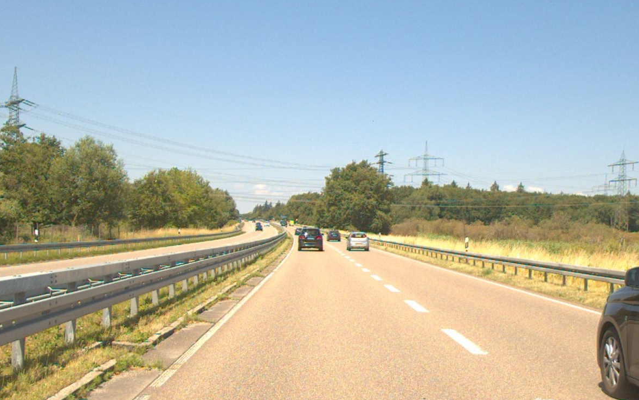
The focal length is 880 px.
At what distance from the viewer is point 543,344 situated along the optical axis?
11876 mm

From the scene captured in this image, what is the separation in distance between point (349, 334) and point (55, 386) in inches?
228

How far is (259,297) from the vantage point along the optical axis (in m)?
19.6

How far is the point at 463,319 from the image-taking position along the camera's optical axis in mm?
15104

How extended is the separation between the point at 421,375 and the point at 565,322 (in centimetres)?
638

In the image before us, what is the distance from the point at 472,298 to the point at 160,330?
32.1ft

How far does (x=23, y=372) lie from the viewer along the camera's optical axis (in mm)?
8407

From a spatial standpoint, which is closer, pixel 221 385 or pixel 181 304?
pixel 221 385

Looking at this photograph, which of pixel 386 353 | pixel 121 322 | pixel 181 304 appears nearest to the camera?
pixel 386 353

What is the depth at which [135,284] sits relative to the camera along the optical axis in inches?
540

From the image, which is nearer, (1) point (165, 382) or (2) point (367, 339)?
(1) point (165, 382)

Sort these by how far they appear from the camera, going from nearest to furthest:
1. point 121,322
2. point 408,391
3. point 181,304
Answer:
point 408,391, point 121,322, point 181,304

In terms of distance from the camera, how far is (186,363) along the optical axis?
32.4ft

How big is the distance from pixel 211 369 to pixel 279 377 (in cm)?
92

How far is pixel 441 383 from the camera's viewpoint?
28.6 feet

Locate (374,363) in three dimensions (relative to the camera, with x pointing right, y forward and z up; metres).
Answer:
(0.64, 10.00, -1.79)

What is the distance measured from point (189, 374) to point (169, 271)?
288 inches

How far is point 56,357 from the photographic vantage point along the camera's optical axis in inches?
377

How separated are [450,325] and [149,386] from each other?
22.3 ft

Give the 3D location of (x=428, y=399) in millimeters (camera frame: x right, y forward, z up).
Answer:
(1001, 7923, -1731)

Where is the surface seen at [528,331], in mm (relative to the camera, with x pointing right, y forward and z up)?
(3232, 13443, -1938)

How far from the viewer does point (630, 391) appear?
8.38 m

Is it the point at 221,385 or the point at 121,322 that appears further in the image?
the point at 121,322
